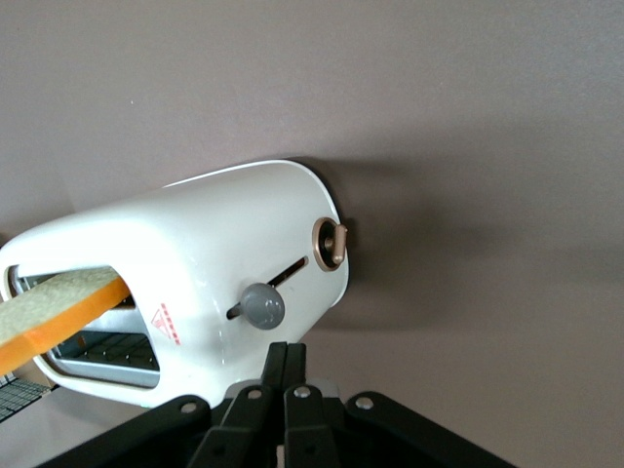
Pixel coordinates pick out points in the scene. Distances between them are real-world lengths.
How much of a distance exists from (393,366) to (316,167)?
0.19 meters

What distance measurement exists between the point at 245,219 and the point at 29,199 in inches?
19.16

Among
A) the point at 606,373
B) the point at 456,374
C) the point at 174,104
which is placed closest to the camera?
the point at 606,373

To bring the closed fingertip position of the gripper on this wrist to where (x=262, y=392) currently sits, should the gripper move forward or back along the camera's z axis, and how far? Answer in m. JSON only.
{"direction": "back", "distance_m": 0.039}

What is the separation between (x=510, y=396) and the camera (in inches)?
11.37

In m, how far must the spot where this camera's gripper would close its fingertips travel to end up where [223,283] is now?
0.06

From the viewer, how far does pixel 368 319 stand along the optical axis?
0.33m

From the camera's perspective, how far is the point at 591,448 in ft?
0.89

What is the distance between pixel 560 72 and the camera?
0.21m

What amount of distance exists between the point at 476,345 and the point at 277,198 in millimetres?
190

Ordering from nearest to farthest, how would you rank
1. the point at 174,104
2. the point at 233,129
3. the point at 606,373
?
the point at 606,373 < the point at 233,129 < the point at 174,104

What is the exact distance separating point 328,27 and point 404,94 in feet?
0.24

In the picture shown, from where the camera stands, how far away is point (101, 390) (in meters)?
0.25

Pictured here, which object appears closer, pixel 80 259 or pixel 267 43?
pixel 80 259

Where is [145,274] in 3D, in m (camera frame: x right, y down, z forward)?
(-0.085, 0.020, 0.186)

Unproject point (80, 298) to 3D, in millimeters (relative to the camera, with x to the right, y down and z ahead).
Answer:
(-133, 36, 210)

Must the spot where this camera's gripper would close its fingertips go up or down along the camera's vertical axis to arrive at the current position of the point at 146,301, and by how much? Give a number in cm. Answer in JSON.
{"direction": "up", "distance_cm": 1.9}

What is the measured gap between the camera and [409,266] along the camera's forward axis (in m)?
0.29

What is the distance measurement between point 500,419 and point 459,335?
78mm

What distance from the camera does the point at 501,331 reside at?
27.6 cm

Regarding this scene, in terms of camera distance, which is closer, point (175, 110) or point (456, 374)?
point (456, 374)

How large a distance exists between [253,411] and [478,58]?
0.23 meters

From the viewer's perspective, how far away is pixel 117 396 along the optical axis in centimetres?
24.5

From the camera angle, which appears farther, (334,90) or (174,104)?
(174,104)

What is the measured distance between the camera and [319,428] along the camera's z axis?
0.09 meters

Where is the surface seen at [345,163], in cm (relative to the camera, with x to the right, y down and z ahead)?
(2.3, -5.6, 29.2)

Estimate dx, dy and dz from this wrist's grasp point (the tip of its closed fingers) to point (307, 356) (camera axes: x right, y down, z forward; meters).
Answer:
(0.001, 0.068, 0.221)
